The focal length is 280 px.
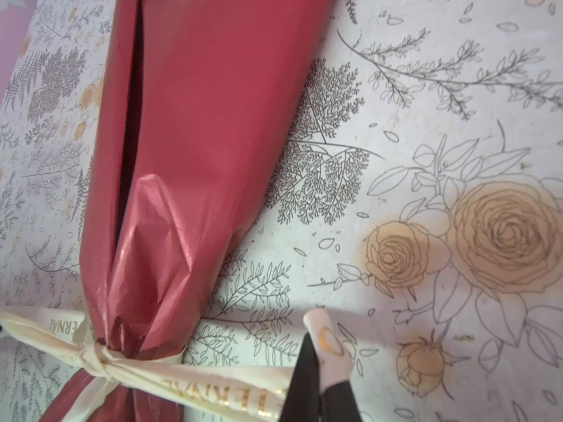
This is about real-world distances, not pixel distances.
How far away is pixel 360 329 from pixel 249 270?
0.067 meters

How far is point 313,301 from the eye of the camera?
0.134 metres

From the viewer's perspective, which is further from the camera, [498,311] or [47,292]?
[47,292]

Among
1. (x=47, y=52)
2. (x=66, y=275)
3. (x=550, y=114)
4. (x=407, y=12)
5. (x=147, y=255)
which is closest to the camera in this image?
(x=550, y=114)

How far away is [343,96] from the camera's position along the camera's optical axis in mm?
142

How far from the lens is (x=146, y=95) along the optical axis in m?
0.182

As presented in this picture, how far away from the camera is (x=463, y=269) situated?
0.324 feet

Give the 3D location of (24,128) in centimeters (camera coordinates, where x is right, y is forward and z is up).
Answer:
(-35.5, 44.0, 11.1)

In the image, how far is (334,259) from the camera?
13.1cm

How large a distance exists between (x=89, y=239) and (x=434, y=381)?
0.188 m

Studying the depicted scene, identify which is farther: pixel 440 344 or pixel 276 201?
pixel 276 201

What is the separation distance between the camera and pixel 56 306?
28.1 cm

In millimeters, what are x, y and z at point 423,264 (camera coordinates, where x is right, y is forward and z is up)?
(58, 108, -21)

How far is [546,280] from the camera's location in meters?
0.084

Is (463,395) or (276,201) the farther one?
(276,201)

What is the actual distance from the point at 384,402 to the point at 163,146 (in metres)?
0.158

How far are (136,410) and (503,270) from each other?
18.1cm

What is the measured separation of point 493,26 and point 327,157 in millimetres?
91

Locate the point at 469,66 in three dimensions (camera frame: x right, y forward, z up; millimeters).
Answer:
(82, 107, 59)

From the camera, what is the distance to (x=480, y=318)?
0.308 ft

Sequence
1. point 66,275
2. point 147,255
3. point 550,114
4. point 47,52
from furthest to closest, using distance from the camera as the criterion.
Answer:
point 47,52, point 66,275, point 147,255, point 550,114

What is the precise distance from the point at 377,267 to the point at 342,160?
5.2cm

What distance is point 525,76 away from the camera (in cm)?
9.4
